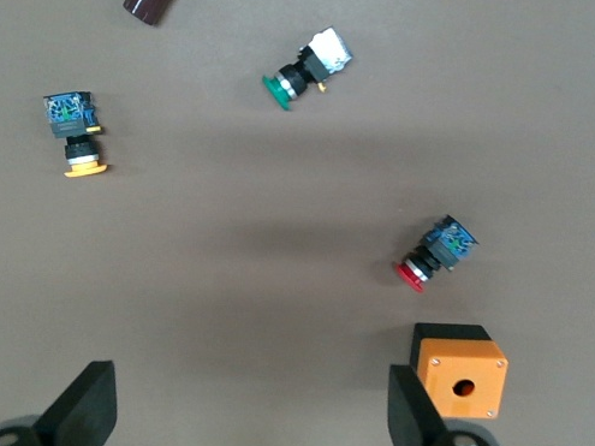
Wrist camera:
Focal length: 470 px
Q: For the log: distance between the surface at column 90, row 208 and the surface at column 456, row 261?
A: 374 mm
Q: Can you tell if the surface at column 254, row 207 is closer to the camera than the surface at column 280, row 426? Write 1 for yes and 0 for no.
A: 1
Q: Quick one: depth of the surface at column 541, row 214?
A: 475 mm
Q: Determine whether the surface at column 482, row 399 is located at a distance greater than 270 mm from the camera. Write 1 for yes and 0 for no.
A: 1
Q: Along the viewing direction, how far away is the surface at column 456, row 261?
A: 461 mm
